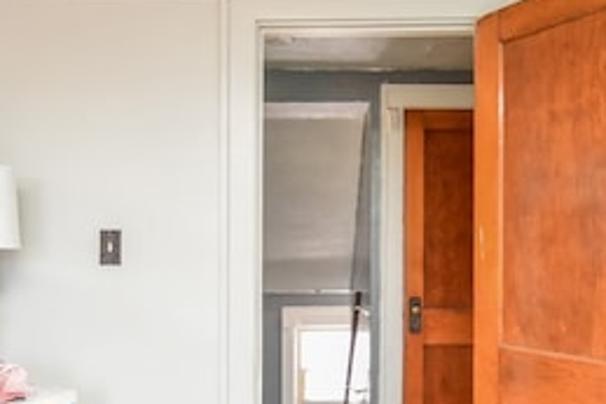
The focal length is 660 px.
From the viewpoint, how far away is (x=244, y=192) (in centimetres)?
226

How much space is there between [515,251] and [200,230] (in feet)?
3.43

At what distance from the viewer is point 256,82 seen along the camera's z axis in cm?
228

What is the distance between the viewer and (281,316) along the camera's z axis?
486 cm

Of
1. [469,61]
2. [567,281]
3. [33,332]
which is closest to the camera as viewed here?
[567,281]

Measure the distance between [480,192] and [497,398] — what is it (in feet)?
2.20

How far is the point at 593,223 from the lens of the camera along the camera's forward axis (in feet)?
6.05

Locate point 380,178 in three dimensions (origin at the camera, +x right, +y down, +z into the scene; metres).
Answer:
(0.42, -0.12, 3.60)

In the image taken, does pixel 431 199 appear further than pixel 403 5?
Yes

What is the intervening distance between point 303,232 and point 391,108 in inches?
49.3

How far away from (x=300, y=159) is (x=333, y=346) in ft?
6.16

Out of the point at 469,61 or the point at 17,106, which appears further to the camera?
the point at 469,61

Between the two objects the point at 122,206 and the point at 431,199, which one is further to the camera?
the point at 431,199

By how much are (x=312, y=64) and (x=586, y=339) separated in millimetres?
2154

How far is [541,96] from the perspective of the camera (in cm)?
201

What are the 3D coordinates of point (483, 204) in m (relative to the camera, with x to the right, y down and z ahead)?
(0.60, 0.01, 2.17)

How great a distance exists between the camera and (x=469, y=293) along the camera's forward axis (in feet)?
12.0

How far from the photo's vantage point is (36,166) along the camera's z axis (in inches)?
89.9

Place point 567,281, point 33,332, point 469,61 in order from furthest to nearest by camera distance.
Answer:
point 469,61 → point 33,332 → point 567,281

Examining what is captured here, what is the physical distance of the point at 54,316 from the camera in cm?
226

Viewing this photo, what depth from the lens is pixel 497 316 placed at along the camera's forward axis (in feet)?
6.93

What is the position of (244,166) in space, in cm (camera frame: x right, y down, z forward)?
(-20, -12, 226)

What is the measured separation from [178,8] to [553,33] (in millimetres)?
1226
